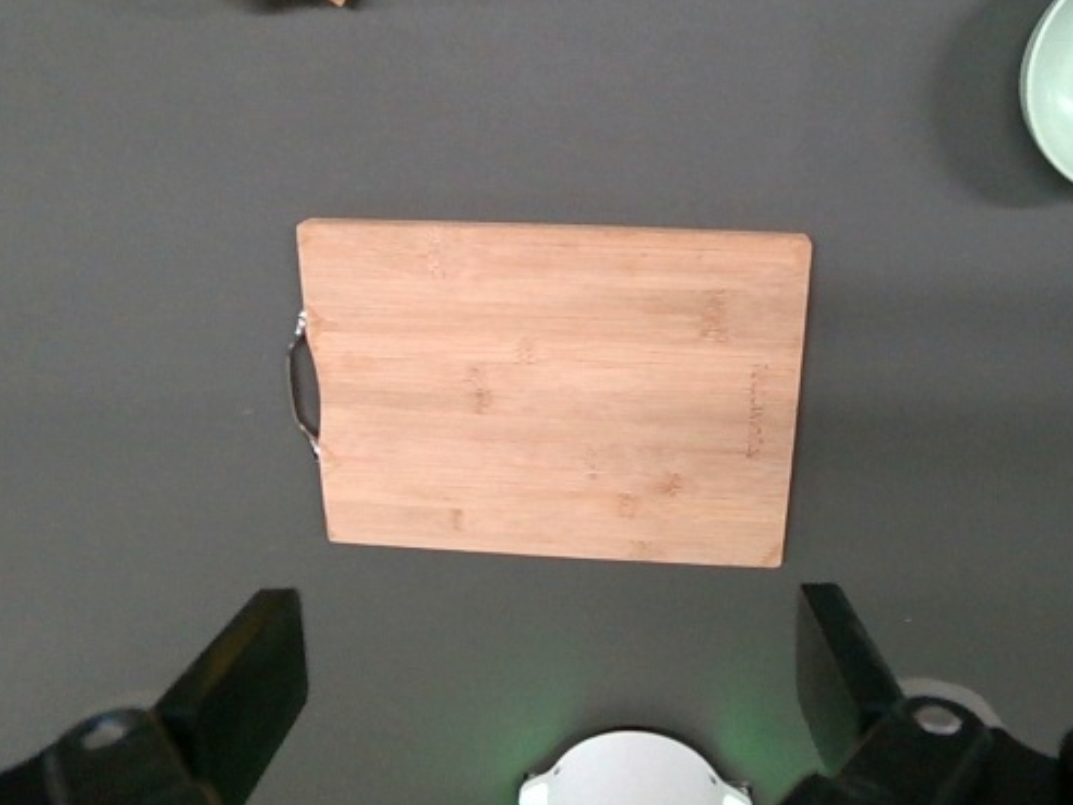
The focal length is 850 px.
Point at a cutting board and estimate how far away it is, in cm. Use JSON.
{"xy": [544, 389], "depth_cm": 57.2}
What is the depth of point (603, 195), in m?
0.542
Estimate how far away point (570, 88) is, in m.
0.524
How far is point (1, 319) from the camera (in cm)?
59.8
